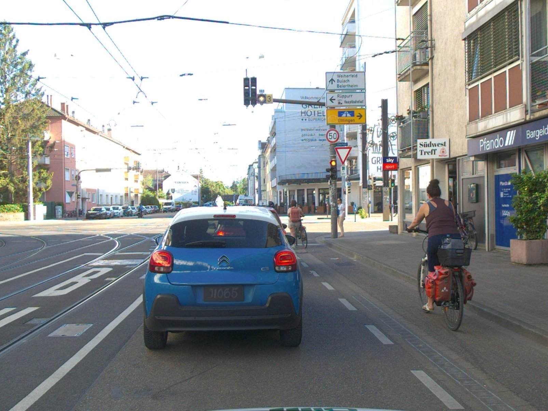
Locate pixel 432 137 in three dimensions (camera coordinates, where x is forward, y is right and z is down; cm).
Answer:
(1890, 543, -223)

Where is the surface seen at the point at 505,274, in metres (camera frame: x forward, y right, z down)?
(10.15, 4.28, 1.21)

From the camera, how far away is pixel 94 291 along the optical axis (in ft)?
32.7

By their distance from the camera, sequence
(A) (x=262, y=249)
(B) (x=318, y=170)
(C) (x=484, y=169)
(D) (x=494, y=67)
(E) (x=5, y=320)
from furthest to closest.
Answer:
(B) (x=318, y=170), (C) (x=484, y=169), (D) (x=494, y=67), (E) (x=5, y=320), (A) (x=262, y=249)

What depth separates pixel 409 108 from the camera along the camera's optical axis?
21655mm

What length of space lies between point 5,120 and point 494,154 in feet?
190

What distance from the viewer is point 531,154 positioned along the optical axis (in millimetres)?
12900

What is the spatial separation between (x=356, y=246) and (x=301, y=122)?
57.6 meters

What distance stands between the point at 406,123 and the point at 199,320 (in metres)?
17.1

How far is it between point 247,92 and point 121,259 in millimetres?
10091

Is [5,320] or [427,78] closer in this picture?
[5,320]

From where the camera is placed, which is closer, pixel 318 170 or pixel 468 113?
pixel 468 113

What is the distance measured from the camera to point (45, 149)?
205ft

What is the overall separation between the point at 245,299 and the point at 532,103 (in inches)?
342

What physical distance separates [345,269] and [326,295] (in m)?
3.73

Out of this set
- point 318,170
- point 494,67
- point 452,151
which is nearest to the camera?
point 494,67

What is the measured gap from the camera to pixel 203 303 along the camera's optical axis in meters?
5.49

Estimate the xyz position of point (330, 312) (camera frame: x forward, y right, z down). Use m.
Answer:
(7.96, 0.81, 1.47)

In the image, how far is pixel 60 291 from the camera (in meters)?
9.88

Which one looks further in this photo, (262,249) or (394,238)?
(394,238)

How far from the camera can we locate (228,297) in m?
5.50

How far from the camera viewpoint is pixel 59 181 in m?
69.1

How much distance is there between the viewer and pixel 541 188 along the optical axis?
449 inches
